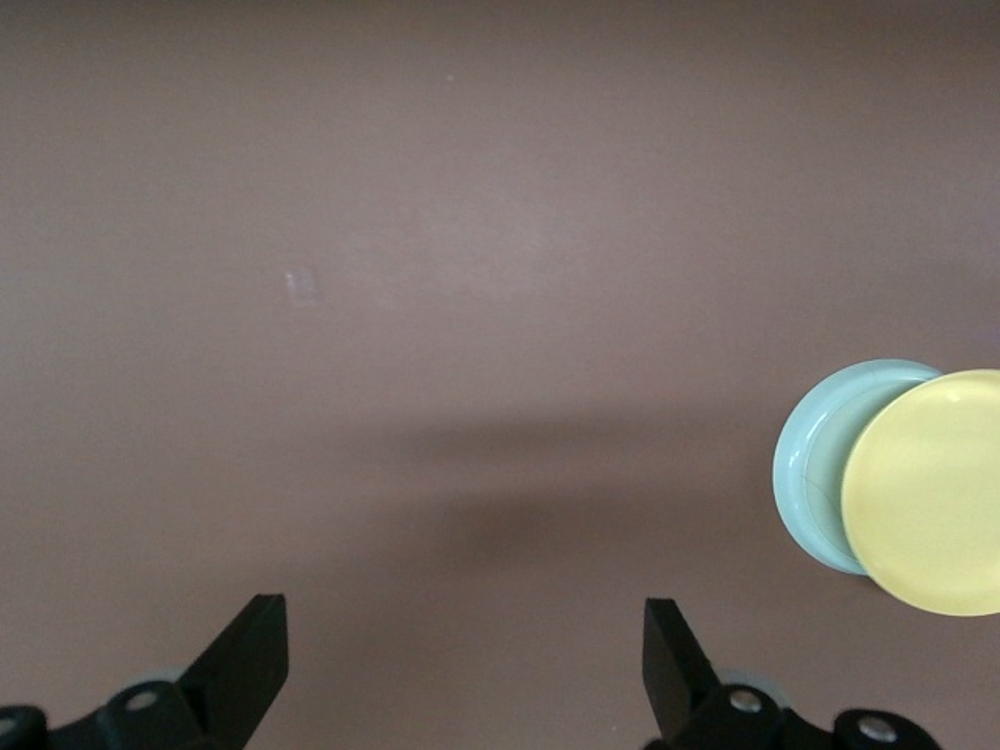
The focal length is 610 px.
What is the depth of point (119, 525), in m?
0.49
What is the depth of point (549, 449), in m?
0.49
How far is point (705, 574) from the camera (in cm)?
49.8
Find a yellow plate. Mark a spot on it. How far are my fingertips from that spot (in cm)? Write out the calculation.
Where the fingertips would meet: at (466, 610), depth ≈ 16.4 cm
Yellow plate: at (922, 475), depth ≈ 40.6 cm
Forward = object depth − fingertip depth = 40.6 − 16.4 = 24.2 cm
Right of the fingertips ≈ 29.3 cm
Down from the fingertips ≈ 0.1 cm
Straight-line distance = √(forward² + right² + down²) = √(24.2² + 29.3² + 0.1²) = 38.0 cm
